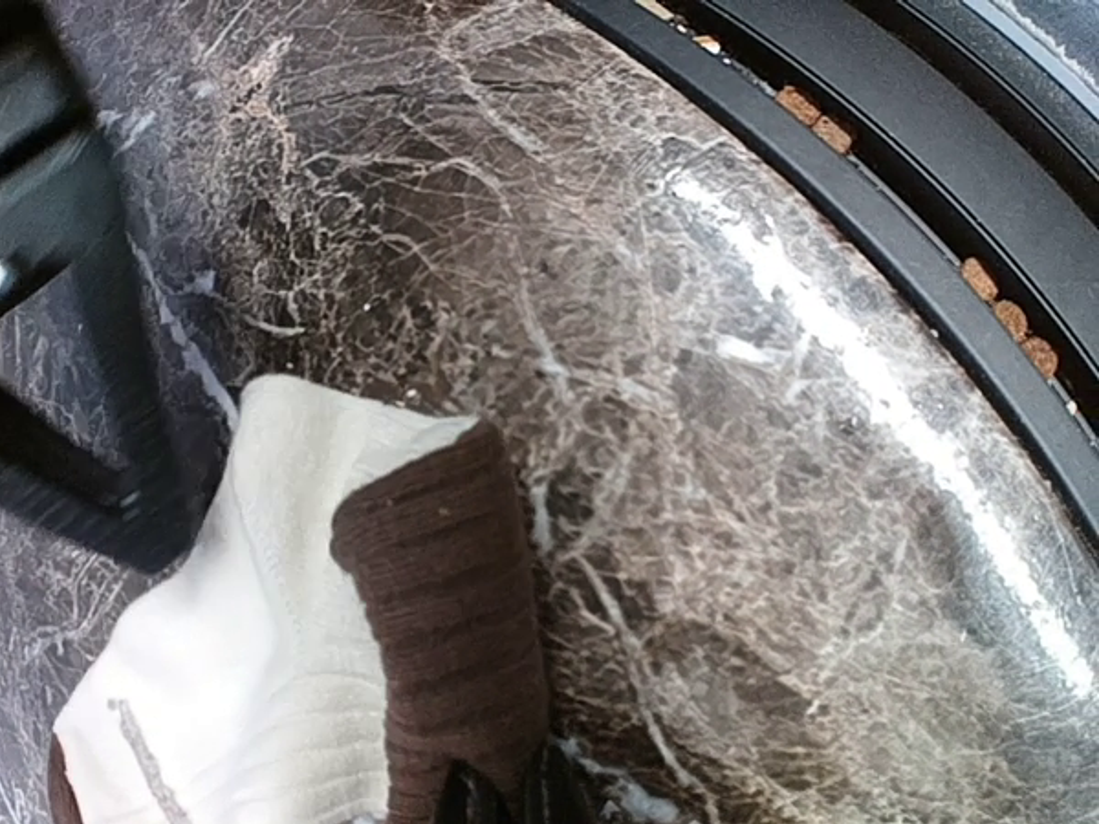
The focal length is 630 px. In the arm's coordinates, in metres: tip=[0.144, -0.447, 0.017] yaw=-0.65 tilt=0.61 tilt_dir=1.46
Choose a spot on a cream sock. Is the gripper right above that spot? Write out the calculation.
Cream sock: pixel (222, 727)
Going straight down, the gripper lands at: (529, 754)
Offset right in the image: about -0.072 m
Offset up in the image: about -0.007 m (as if seen from straight overhead; perspective puts the point's pixel above the landing spot)
Image right, in the arm's axes = (cos(yaw), sin(yaw)) = (cos(-0.65), sin(-0.65)) = (0.796, -0.605)
Image up, in the arm's axes = (-sin(yaw), cos(yaw)) = (0.605, 0.796)
Move = offset right * image right + offset up * image up = -0.072 * (0.796, -0.605) + (-0.007) * (0.605, 0.796) = (-0.062, 0.038) m
New position = tip + move = (0.144, -0.447) + (-0.062, 0.038) = (0.082, -0.409) m
Distance to move = sqrt((-0.062)^2 + 0.038^2) = 0.073 m
Lined up (within 0.02 m)? 0.073 >= 0.02, so no
